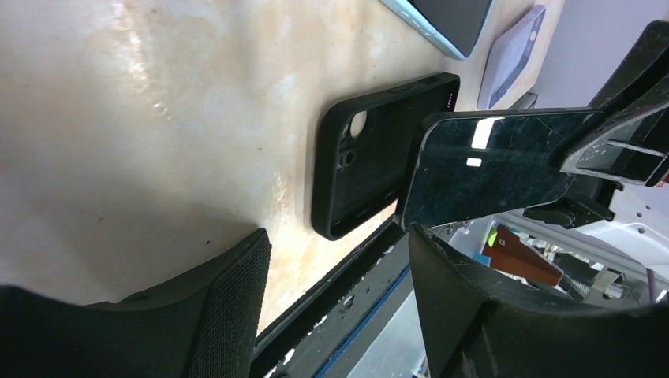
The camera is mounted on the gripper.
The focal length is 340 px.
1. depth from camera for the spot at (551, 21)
About 53.3 cm.
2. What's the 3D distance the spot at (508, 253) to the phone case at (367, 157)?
About 91.9 cm.
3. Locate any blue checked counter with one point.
No blue checked counter in this image.
